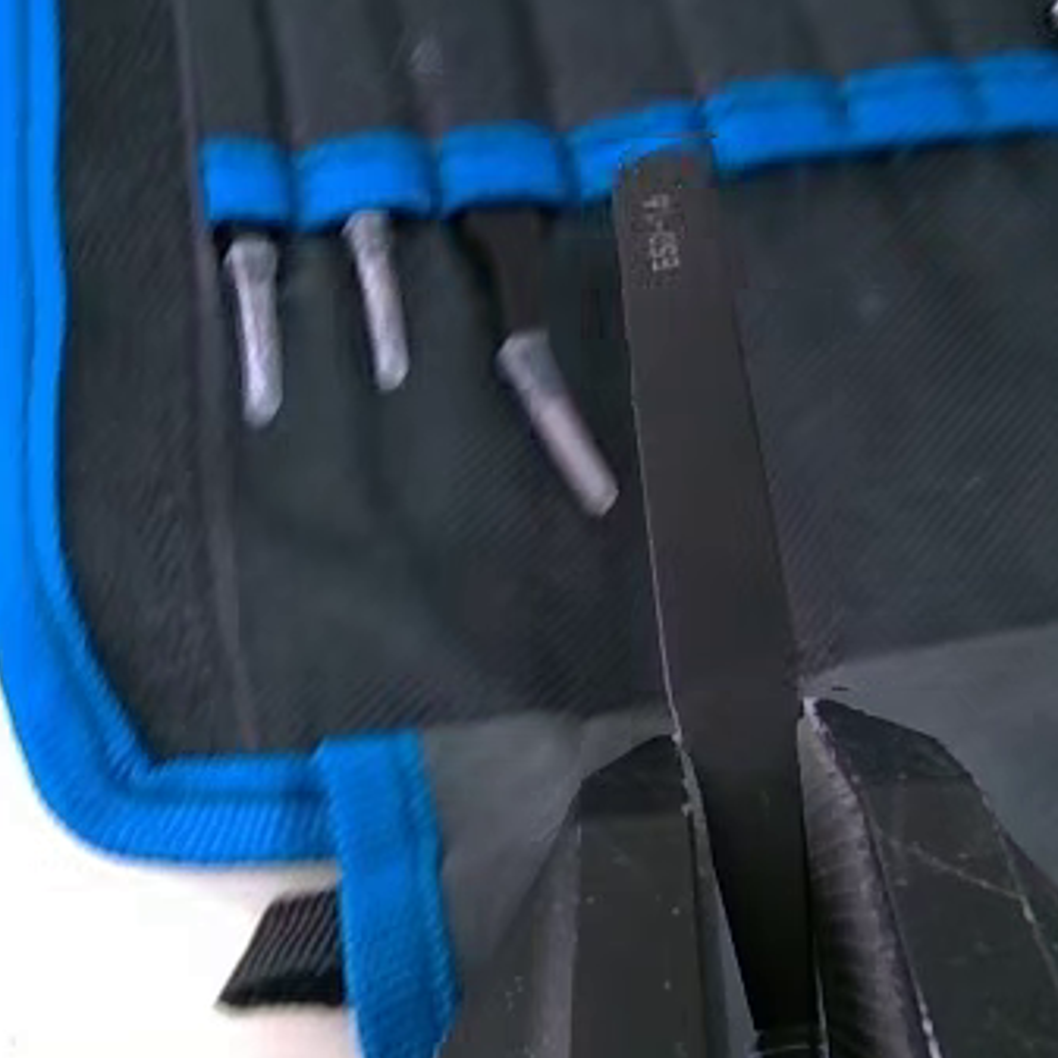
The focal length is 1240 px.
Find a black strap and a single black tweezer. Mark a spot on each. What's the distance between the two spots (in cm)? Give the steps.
Black strap: at (280, 959), depth ≈ 12.2 cm
Single black tweezer: at (695, 453), depth ≈ 11.1 cm
Offset across the image ≈ 6.3 cm
Depth offset = 12.2 − 11.1 = 1.1 cm
Total distance = √(offset across the image² + depth offset²) = √(6.3² + 1.1²) = 6.4 cm
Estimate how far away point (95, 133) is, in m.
0.159
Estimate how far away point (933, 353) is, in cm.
15.7
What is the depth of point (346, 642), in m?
0.131
